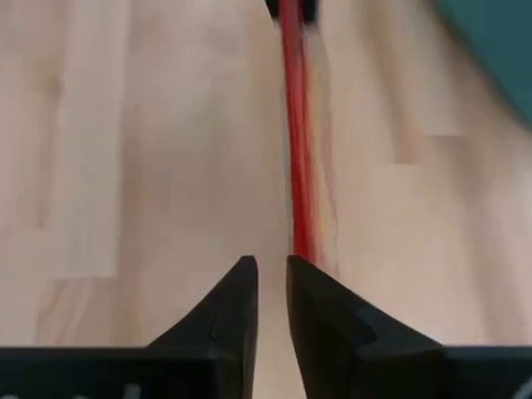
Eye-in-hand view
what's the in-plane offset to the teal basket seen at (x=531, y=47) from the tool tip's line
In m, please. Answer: 0.206 right and 0.072 up
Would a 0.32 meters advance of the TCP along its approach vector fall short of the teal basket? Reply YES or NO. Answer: NO
